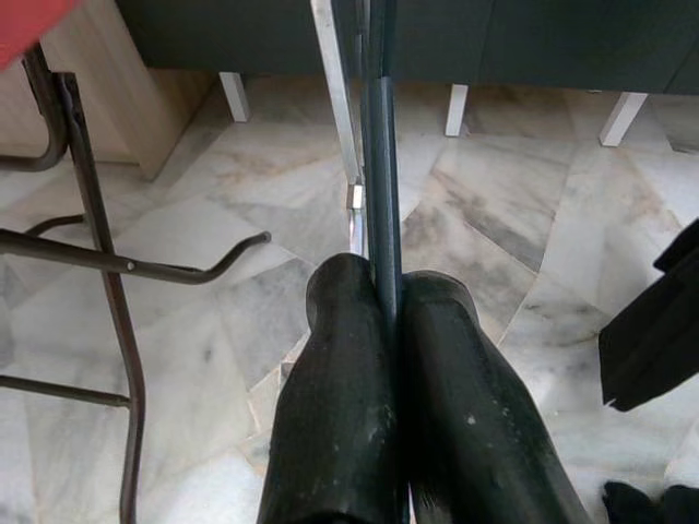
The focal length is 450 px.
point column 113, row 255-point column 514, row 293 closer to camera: point column 113, row 255
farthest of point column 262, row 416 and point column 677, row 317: point column 262, row 416
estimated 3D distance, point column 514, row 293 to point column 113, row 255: 0.70 metres
